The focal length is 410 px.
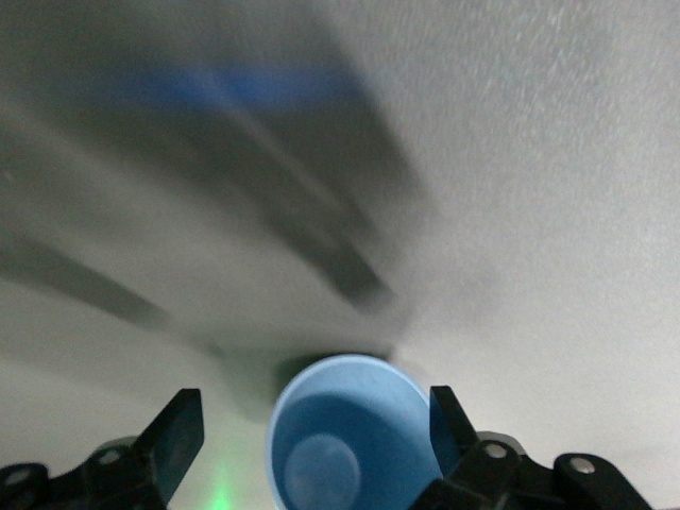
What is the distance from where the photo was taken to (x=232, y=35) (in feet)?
0.270

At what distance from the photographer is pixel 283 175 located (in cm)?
11.1

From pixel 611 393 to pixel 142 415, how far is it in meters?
0.290

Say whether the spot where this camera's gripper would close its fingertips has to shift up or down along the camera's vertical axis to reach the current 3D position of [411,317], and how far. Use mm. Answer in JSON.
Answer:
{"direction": "up", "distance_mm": 38}

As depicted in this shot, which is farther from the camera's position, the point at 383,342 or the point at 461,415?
the point at 383,342

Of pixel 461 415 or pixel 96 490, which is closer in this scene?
pixel 96 490

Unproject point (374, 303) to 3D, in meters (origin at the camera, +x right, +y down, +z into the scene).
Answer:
(0.012, 0.017, 0.162)

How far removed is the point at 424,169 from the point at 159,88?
0.067 m

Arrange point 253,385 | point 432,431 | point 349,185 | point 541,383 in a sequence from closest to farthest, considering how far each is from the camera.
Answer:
point 349,185 < point 432,431 < point 253,385 < point 541,383

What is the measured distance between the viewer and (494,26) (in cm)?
8.4

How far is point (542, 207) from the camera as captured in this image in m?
0.126

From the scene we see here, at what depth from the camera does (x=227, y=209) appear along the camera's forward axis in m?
0.118

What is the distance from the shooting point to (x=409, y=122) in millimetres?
100

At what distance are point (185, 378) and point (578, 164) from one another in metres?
0.189

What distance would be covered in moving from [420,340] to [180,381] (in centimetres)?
12.1

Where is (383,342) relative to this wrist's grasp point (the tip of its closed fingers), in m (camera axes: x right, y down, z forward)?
(0.028, -0.024, 0.023)

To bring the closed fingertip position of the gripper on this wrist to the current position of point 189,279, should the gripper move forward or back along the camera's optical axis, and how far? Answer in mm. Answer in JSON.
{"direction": "back", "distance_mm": 22}

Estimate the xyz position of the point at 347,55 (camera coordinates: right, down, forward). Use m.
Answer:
(0.001, -0.043, 0.087)

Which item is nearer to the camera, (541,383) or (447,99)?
(447,99)

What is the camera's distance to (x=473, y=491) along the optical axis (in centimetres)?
8.6

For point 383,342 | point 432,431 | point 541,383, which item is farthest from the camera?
point 541,383

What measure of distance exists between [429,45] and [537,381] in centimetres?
21.3

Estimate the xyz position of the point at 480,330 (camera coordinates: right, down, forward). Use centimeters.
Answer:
(6.2, 3.2, 18.5)

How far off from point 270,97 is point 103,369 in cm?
16.2

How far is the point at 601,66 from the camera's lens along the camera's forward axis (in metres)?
0.092

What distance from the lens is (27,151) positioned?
9.9cm

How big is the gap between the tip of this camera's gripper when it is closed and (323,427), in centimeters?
6.7
